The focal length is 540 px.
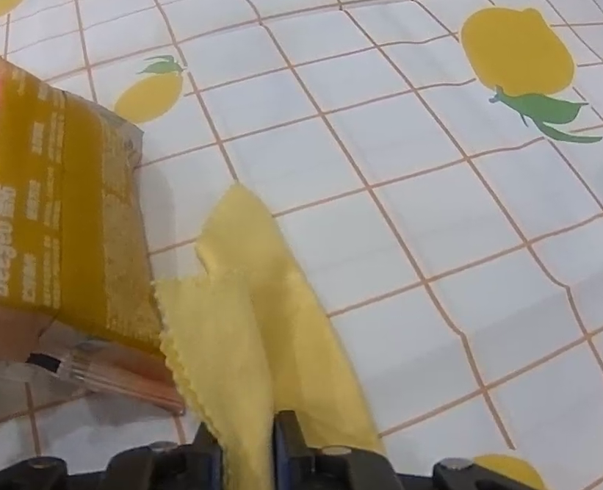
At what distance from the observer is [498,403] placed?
0.17 meters

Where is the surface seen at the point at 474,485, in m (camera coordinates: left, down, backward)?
(-0.027, 0.036, -0.077)

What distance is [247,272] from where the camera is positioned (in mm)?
184

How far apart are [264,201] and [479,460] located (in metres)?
0.12

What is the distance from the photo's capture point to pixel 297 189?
21.7 centimetres

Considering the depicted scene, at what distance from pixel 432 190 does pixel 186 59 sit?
5.51 inches

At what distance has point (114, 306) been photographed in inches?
5.82

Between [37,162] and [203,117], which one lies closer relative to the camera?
[37,162]

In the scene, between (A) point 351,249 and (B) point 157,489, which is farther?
(A) point 351,249

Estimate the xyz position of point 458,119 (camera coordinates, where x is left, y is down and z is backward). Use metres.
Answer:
(-0.073, -0.059, -0.245)

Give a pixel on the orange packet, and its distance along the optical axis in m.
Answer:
[55, 211], 0.143 m

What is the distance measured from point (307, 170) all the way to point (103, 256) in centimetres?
9.8

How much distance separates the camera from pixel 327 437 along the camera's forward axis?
13.5 centimetres

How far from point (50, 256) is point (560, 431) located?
0.17 meters

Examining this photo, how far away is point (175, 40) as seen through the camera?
27.8 cm

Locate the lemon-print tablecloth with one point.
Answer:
(481, 240)

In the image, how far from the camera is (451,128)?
241mm

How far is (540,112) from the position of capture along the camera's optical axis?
25.1cm

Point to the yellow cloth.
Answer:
(261, 299)
